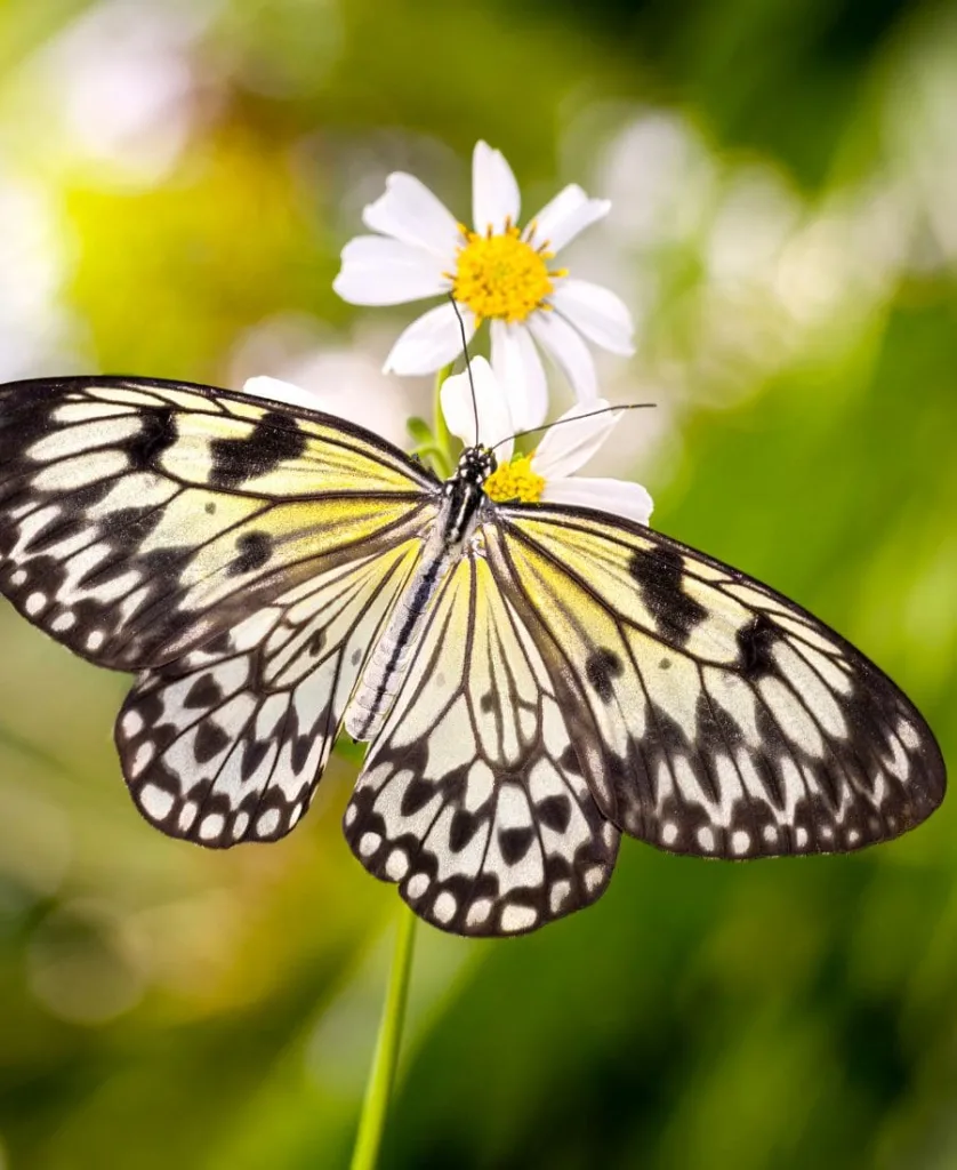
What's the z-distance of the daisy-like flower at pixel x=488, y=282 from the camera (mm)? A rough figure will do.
Somewhere near 213mm.

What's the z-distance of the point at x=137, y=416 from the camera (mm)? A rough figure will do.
Somewhere near 187mm.

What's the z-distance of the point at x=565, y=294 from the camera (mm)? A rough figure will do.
Somewhere near 218mm.

